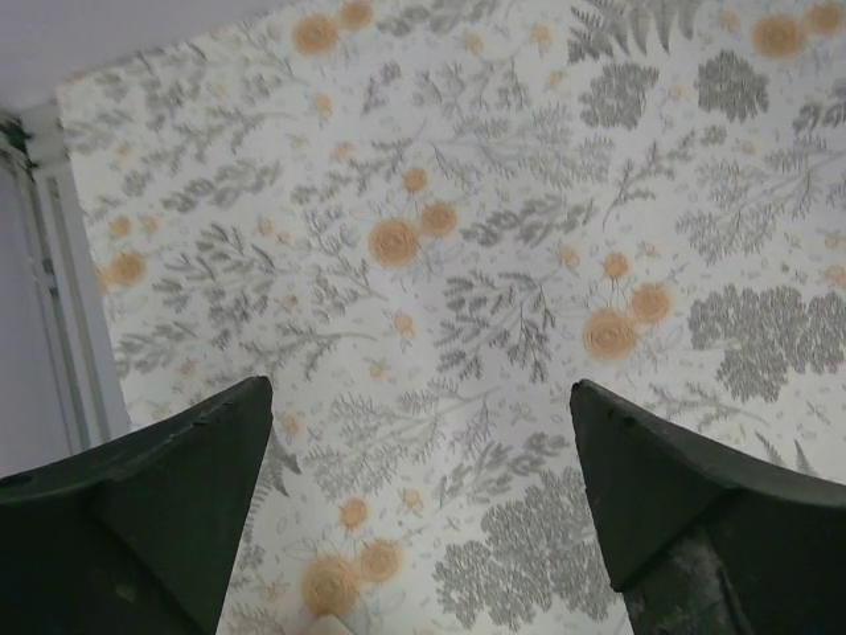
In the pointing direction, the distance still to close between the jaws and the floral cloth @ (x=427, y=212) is 25.5 centimeters.
